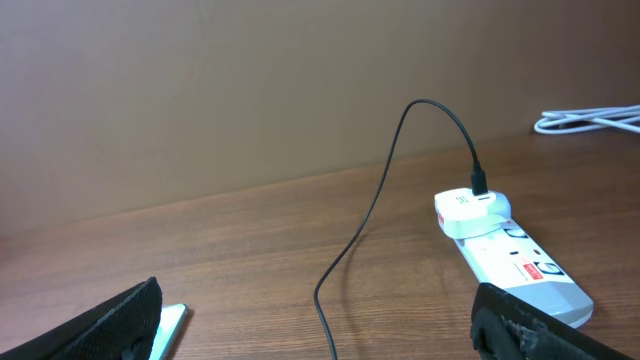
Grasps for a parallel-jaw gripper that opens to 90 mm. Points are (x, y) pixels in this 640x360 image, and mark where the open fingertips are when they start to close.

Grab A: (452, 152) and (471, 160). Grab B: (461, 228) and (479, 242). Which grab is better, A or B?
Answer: A

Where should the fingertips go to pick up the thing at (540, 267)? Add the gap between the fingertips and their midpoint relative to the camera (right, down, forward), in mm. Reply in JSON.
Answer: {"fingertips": [[472, 283], [545, 247]], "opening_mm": 89, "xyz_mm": [188, 83, 313]}

